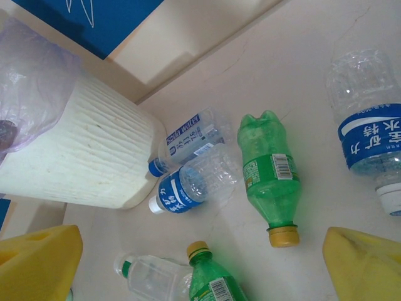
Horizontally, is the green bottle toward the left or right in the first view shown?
Right
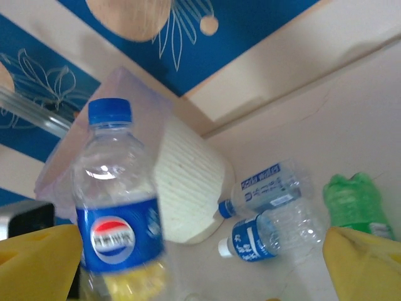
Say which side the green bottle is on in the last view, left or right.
Right
